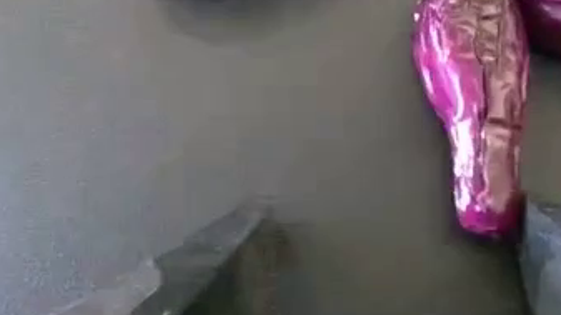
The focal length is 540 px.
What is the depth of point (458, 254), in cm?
10.7
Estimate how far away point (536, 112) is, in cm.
11.9
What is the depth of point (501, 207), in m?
0.10
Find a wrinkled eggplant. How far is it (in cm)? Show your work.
Pixel: (473, 84)
Endpoints: (428, 98), (525, 98)
Apparent span = 525 − 428 = 97 px
Real span ≈ 1.9 cm
Distance = focal length × real span ÷ apparent span = 540 × 1.9 ÷ 97 = 10.6 cm
